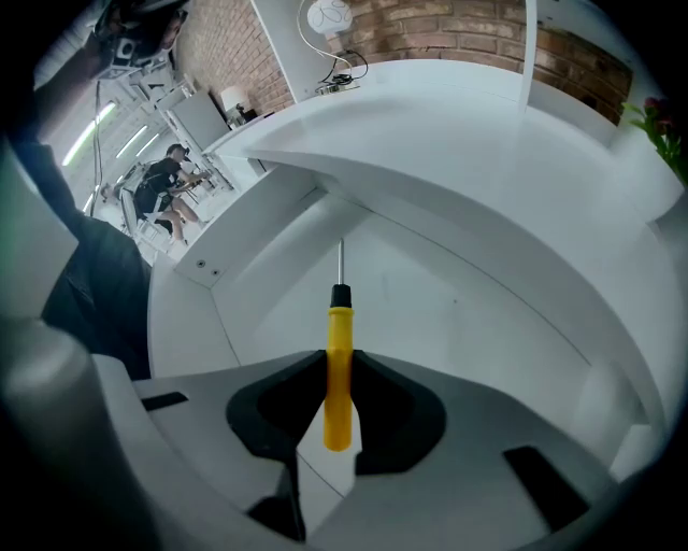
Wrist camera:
Q1. From where the camera stands, is the surface at (276, 276) or the screwdriver closer?
A1. the screwdriver

Q2. Depth check: is the surface at (405, 359) in front of the surface at (443, 136) from the camera's point of view? Reply YES or NO.
A2. NO

Q3. How far away does the surface at (206, 256) sit from the point where this was shot?
A3. around 222 millimetres

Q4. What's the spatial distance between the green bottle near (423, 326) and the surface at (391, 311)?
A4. not found

